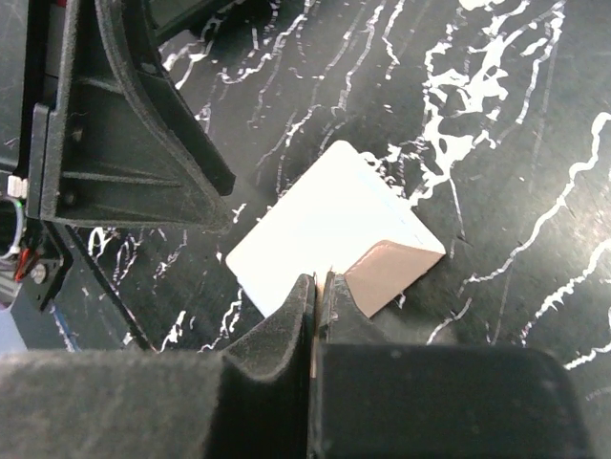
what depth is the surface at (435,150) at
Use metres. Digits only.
0.217
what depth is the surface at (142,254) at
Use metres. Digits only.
0.352
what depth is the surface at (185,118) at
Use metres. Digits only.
0.237
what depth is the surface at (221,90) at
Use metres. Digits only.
0.321
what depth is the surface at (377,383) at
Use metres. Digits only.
0.031
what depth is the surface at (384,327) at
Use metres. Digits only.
0.223
